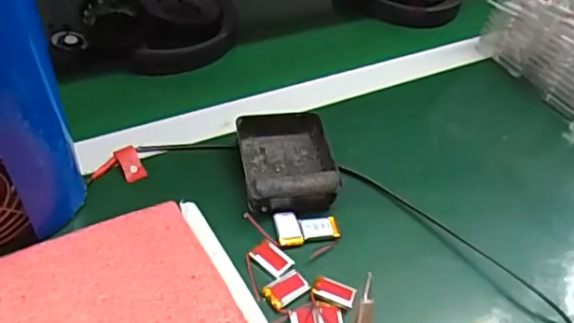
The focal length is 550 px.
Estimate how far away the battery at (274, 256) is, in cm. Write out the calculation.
Opposite edges: (256, 245), (287, 271)
Physical size ~ 3.1 cm
Size in pixels = sqrt((287 - 256)**2 + (271 - 245)**2) = 40 px
Depth = focal length * physical size / size in pixels = 550 * 3.1 / 40 = 42.6 cm
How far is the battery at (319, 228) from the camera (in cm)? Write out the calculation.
Opposite edges: (301, 231), (338, 227)
Physical size ~ 3.0 cm
Size in pixels = sqrt((338 - 301)**2 + (231 - 227)**2) = 37 px
Depth = focal length * physical size / size in pixels = 550 * 3.0 / 37 = 44.6 cm
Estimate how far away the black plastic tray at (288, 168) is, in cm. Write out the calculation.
Opposite edges: (241, 164), (336, 164)
Physical size ~ 8.3 cm
Size in pixels = 336 - 241 = 95 px
Depth = focal length * physical size / size in pixels = 550 * 8.3 / 95 = 48.1 cm
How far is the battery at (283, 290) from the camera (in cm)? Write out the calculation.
Opposite edges: (268, 302), (302, 276)
Physical size ~ 3.2 cm
Size in pixels = sqrt((302 - 268)**2 + (302 - 276)**2) = 43 px
Depth = focal length * physical size / size in pixels = 550 * 3.2 / 43 = 40.9 cm
